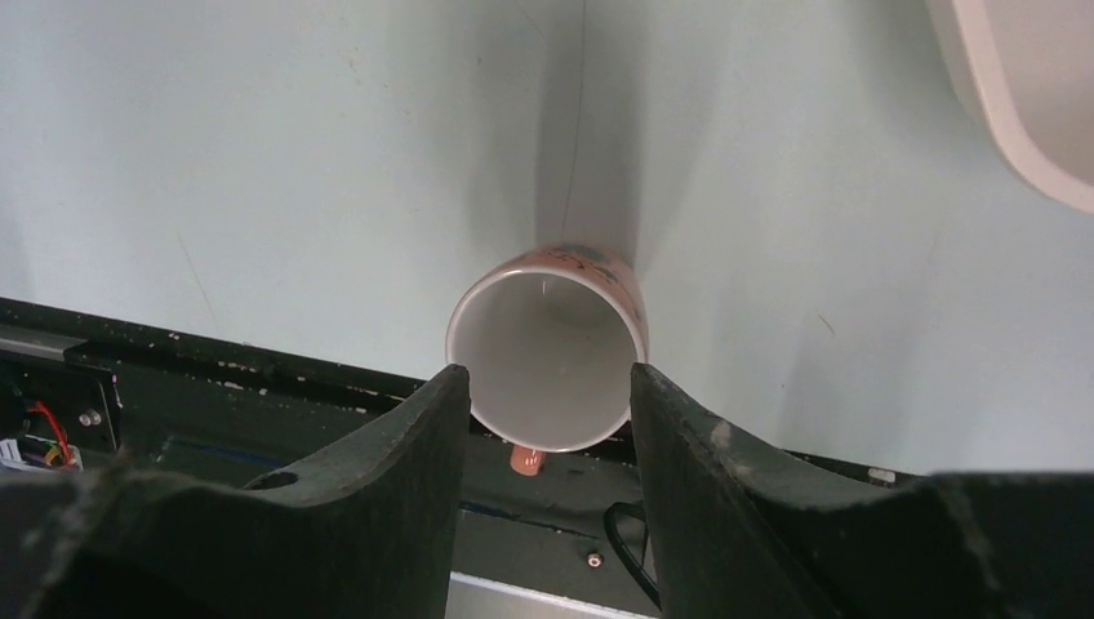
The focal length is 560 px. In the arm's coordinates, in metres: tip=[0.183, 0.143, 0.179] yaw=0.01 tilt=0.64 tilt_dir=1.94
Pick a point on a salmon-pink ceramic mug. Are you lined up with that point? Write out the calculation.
Salmon-pink ceramic mug: at (555, 323)
Spot straight below the gripper: (617, 272)
Offset right in the picture: about -0.038 m
Offset up in the picture: about -0.039 m
Picture right, in the arm's axes = (cos(yaw), sin(yaw)) = (cos(0.01), sin(0.01)) = (1.000, 0.010)
Picture up, in the arm's axes = (-sin(yaw), cos(yaw)) = (-0.010, 1.000)
Move = offset right * picture right + offset up * picture up = -0.038 * (1.000, 0.010) + (-0.039) * (-0.010, 1.000) = (-0.038, -0.039) m
New position = tip + move = (0.183, 0.143) + (-0.038, -0.039) = (0.145, 0.104) m
Distance to move = sqrt((-0.038)^2 + (-0.039)^2) = 0.054 m
Lined up (within 0.02 m)? 0.054 >= 0.02, so no
